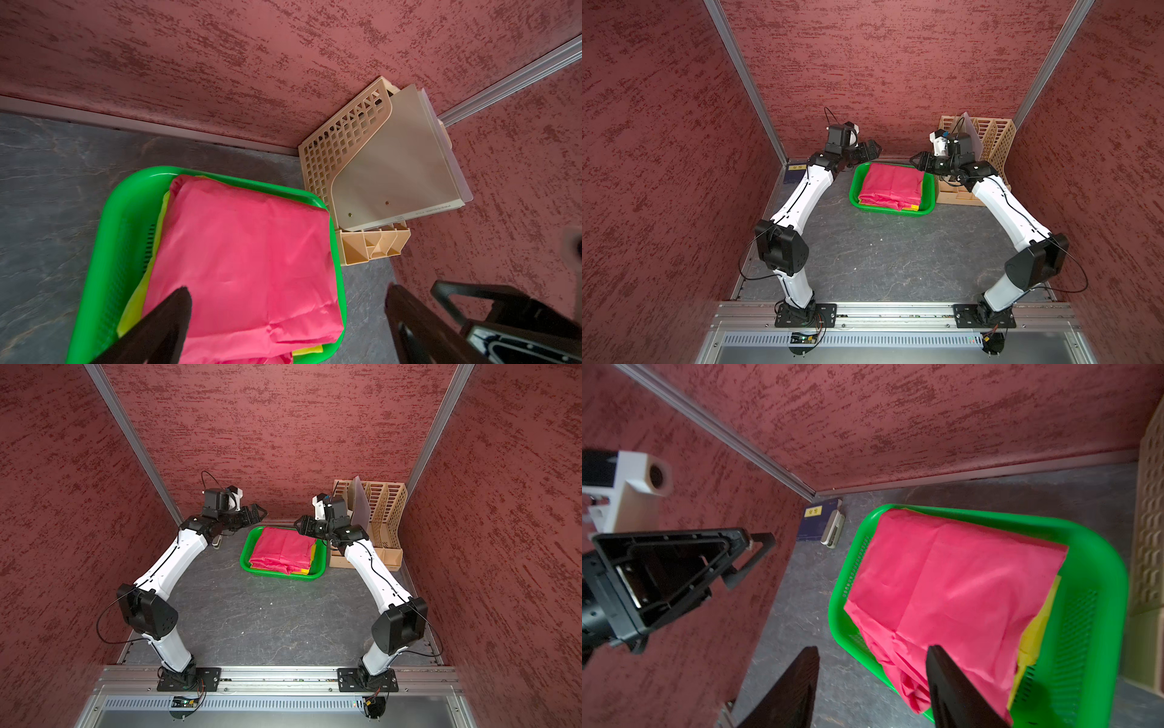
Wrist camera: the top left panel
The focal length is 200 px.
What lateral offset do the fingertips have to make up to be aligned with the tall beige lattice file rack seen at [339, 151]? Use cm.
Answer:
11.8 cm to the right.
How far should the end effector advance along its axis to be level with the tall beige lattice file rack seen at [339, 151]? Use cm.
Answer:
39.1 cm.
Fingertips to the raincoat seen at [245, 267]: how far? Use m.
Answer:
0.192 m.
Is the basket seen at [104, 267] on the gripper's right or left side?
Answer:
Left.
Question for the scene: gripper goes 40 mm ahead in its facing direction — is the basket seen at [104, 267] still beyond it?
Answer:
Yes.
